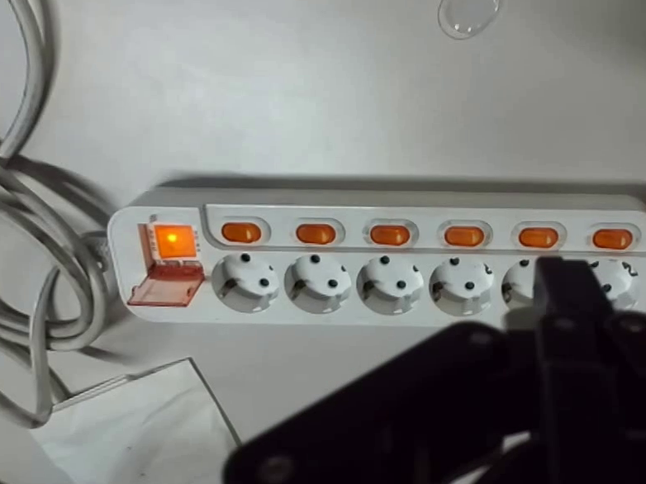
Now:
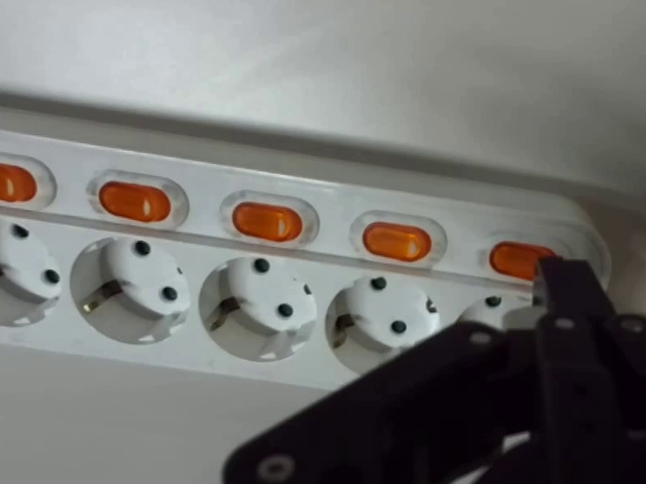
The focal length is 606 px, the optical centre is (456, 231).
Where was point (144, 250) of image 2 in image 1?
[385, 261]
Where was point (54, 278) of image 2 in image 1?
[333, 284]
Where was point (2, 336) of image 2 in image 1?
[318, 320]
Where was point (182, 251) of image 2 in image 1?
[417, 258]
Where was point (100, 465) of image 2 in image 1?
hidden
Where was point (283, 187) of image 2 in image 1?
[471, 215]
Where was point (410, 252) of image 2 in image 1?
[547, 242]
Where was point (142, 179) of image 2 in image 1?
[393, 222]
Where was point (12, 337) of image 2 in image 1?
[324, 319]
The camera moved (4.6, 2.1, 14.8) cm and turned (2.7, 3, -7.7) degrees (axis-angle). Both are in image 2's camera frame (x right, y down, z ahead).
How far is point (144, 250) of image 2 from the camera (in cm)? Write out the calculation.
Match in image 1: (385, 261)
Lens distortion: small
Corrected for the turn = (385, 261) rotated by (-2.7, -3, 7.7) degrees = (347, 278)
Parallax in x = 347 − 144 = 203 px
Pixels from centre = 347 − 456 = -109 px
Depth = (focal length × move right − pixels from centre × move ahead) ÷ parallax = (606 × 4.6 − (-109) × 14.8) ÷ 203 = (2787.6 − (-1613.2)) ÷ 203 = 4400.8 ÷ 203 = 21.7 cm
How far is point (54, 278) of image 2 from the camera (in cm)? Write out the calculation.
Match in image 1: (333, 284)
Lens distortion: small
Corrected for the turn = (333, 284) rotated by (-2.7, -3, 7.7) degrees = (291, 294)
Parallax in x = 291 − 54 = 237 px
Pixels from centre = 291 − 456 = -165 px
Depth = (focal length × move right − pixels from centre × move ahead) ÷ parallax = (606 × 4.6 − (-165) × 14.8) ÷ 237 = (2787.6 − (-2442)) ÷ 237 = 5229.6 ÷ 237 = 22.1 cm
